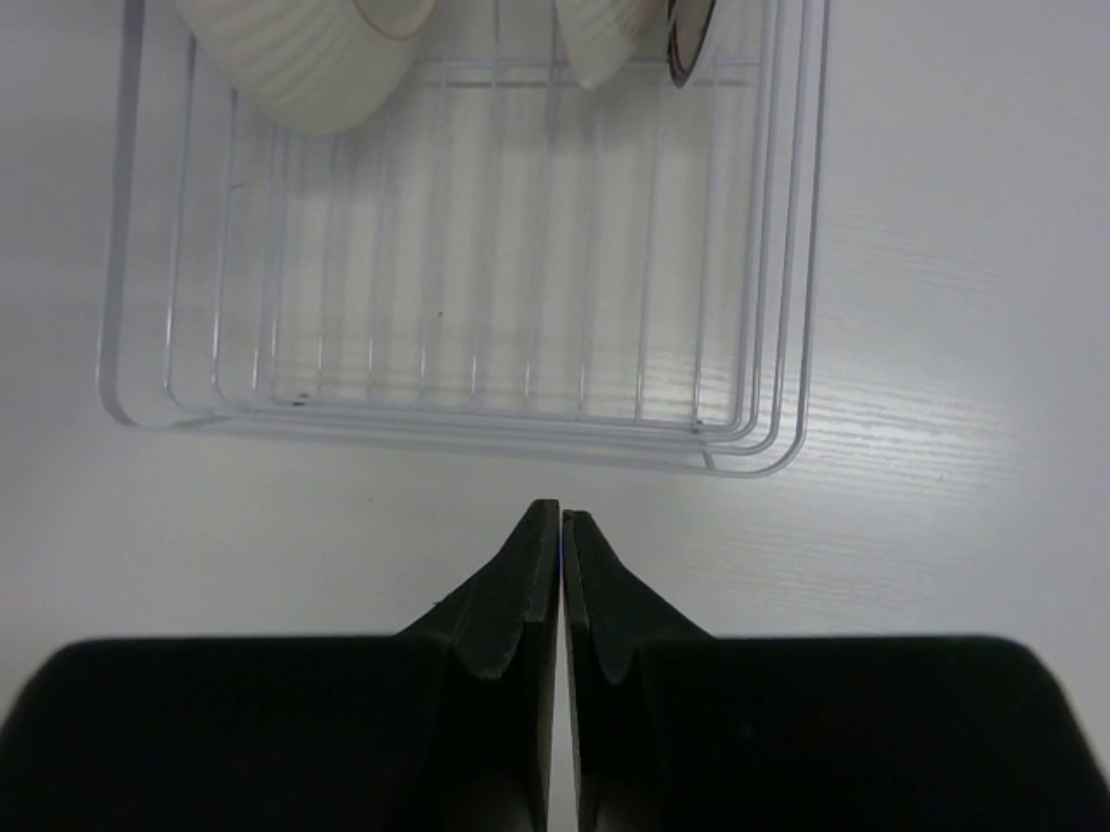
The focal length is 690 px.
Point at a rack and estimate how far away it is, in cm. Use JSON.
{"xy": [529, 264], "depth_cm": 38.8}
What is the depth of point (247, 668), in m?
0.032
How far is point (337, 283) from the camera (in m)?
0.405
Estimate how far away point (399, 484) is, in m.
0.398
